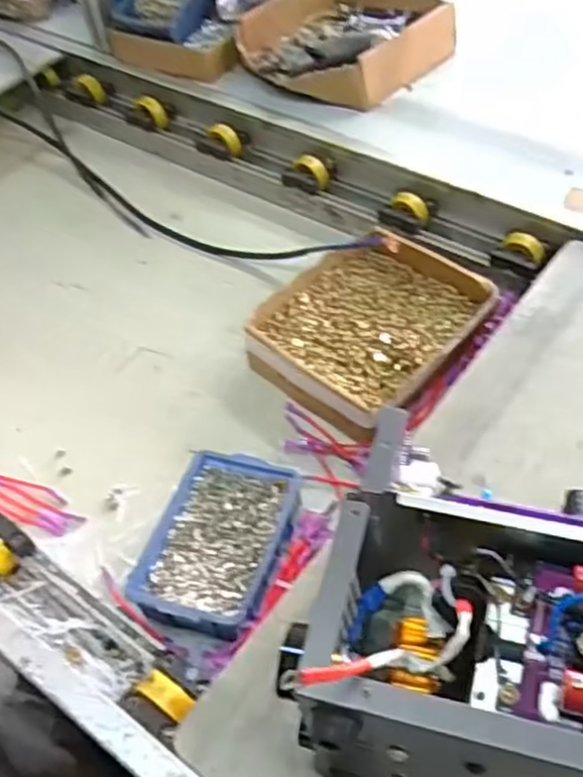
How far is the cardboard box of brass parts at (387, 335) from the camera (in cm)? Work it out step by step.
Opposite edges: (421, 245), (300, 405)
Physical span ≈ 20.8 cm
Span in the image = √((421 − 300)² + (405 − 245)²) = 201 px
Focal length ≈ 740 px
Depth = focal length × physical span ÷ span in the image = 740 × 20.8 ÷ 201 = 76.6 cm
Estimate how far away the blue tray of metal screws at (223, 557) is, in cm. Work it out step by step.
Opposite edges: (252, 458), (177, 627)
Physical span ≈ 15.4 cm
Span in the image = √((252 − 177)² + (627 − 458)²) = 185 px
Depth = focal length × physical span ÷ span in the image = 740 × 15.4 ÷ 185 = 61.6 cm
